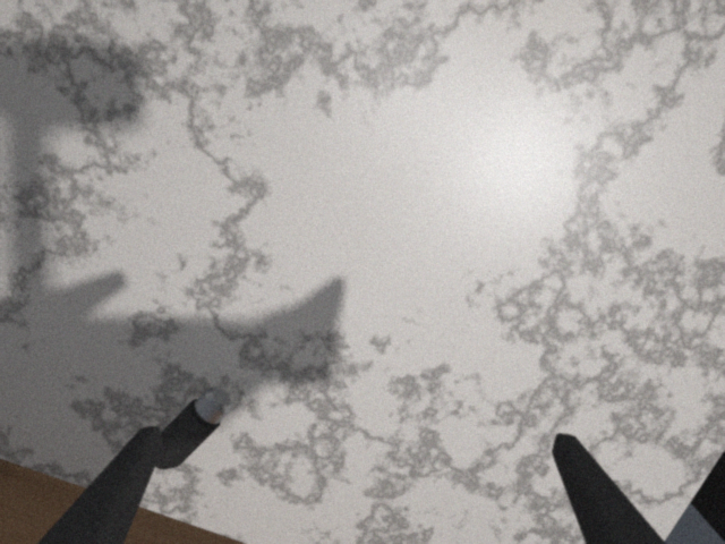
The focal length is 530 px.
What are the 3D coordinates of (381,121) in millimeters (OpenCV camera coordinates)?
(9, -74, 258)

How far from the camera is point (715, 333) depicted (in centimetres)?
28.3

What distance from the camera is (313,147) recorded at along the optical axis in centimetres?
26.2

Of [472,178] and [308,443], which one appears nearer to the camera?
[472,178]

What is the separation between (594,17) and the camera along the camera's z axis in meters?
0.245

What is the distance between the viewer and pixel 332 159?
26.3 centimetres

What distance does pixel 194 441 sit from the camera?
11.10 inches

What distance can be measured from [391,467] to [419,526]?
44mm

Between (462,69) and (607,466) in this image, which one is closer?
(462,69)

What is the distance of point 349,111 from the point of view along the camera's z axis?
0.257 metres

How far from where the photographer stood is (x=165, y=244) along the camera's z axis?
275 millimetres

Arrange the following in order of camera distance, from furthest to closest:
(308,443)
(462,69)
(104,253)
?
(308,443)
(104,253)
(462,69)

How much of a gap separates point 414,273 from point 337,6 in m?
0.135

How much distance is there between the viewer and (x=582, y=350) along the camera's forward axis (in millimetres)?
286

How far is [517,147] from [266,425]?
203mm

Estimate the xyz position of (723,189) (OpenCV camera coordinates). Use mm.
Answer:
(181, -41, 264)

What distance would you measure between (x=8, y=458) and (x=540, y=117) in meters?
0.352
